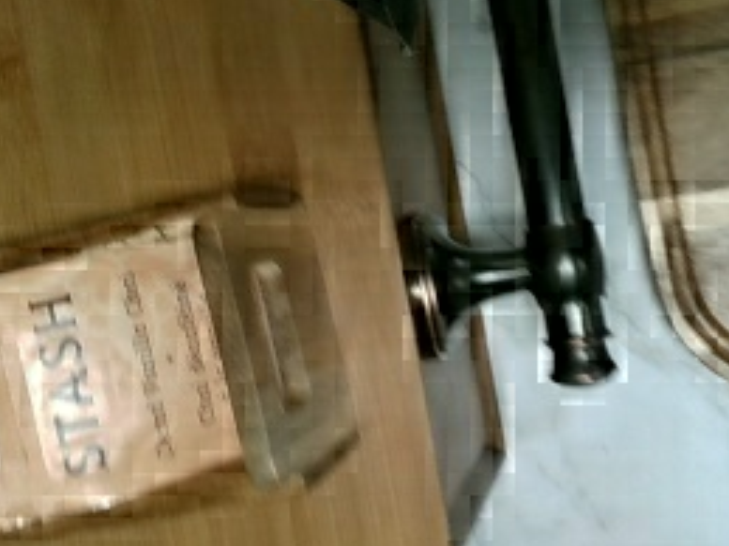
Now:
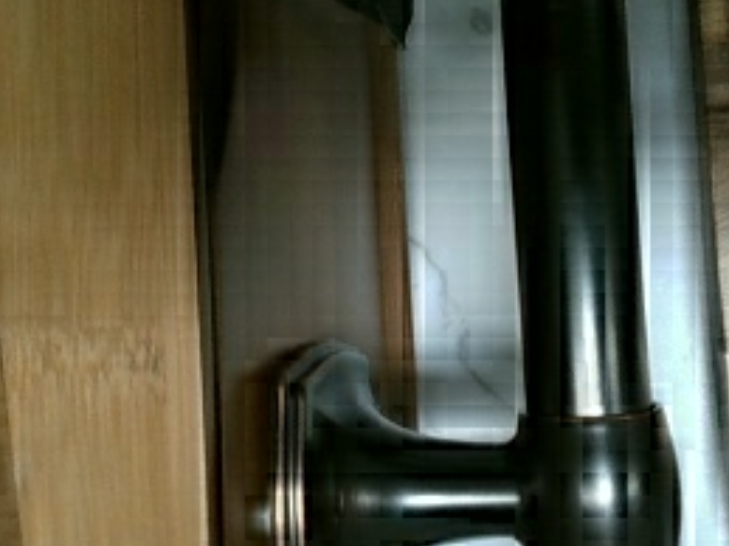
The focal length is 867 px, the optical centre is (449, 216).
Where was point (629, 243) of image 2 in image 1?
[570, 142]
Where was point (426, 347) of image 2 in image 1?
[471, 218]
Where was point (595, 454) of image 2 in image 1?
[561, 246]
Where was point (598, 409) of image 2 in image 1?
[561, 222]
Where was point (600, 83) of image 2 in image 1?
[548, 65]
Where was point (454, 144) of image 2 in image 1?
[473, 99]
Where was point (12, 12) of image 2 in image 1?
[291, 70]
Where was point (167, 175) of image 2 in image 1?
[367, 131]
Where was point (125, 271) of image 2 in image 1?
[355, 173]
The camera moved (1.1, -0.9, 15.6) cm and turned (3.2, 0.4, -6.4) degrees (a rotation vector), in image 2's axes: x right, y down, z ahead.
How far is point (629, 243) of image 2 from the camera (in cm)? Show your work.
In image 1: (570, 142)
Lens distortion: small
With the camera's turn undone = (570, 142) rotated by (-3.2, -0.4, 6.4) degrees = (568, 204)
Parallax in x = 568 - 629 = -61 px
Pixels from centre = 568 - 449 = 119 px
Depth = (focal length * move right - pixels from centre * move ahead) / parallax = (867 * 1.1 - 119 * 15.6) / (-61) = (953.7 - 1856.4) / (-61) = -902.7 / (-61) = 14.8 cm
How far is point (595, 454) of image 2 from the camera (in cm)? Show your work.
In image 1: (561, 246)
Lens distortion: small
With the camera's turn undone = (561, 246) rotated by (-3.2, -0.4, 6.4) degrees = (549, 306)
Parallax in y = 306 - 454 = -148 px
Pixels from centre = 306 - 216 = 90 px
Depth = (focal length * move down - pixels from centre * move ahead) / parallax = (867 * (-0.9) - 90 * 15.6) / (-148) = (-780.3 - 1404) / (-148) = -2184.3 / (-148) = 14.8 cm
